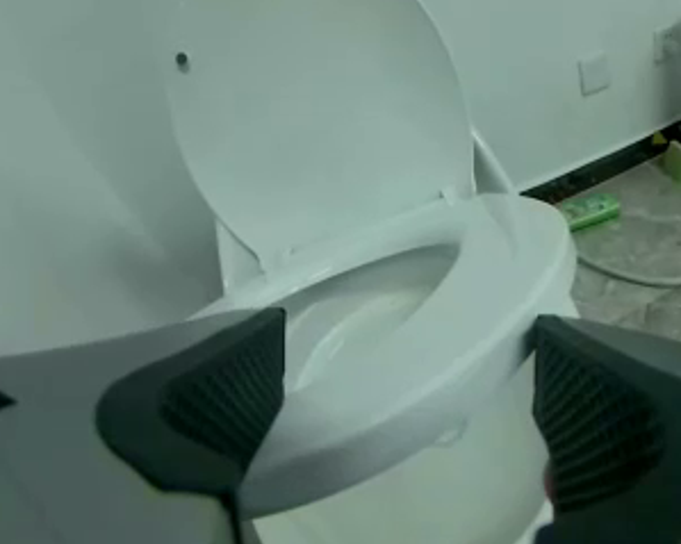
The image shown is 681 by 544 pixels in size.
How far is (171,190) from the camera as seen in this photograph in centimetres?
84.5

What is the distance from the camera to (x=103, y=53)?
60.0 cm

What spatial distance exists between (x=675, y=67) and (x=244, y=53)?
41.38 inches

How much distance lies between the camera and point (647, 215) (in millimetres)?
662

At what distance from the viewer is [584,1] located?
451mm

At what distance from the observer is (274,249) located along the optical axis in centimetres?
49.5

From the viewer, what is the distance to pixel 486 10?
0.499 m

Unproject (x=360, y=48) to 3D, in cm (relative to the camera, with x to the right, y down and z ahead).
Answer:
(1.5, -24.9, 33.4)

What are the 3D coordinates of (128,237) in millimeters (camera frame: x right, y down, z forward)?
(-576, -60, 911)

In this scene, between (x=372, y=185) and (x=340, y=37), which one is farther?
(x=372, y=185)

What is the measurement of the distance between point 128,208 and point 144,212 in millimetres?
48

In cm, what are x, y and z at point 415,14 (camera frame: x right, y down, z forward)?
(7.3, -27.5, 29.3)

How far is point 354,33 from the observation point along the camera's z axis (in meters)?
0.324

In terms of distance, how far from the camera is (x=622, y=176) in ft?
2.491

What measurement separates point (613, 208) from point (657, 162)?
26.6 cm

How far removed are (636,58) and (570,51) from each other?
8.44 inches

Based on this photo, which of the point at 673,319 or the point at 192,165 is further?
the point at 673,319

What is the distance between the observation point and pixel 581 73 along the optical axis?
1.883 ft

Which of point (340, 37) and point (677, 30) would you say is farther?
point (677, 30)

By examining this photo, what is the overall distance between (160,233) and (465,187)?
85.4 cm

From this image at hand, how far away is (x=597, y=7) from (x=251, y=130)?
77.3cm

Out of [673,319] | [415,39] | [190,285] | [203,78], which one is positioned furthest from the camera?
[190,285]

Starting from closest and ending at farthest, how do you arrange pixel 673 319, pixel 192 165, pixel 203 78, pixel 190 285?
pixel 203 78
pixel 192 165
pixel 673 319
pixel 190 285
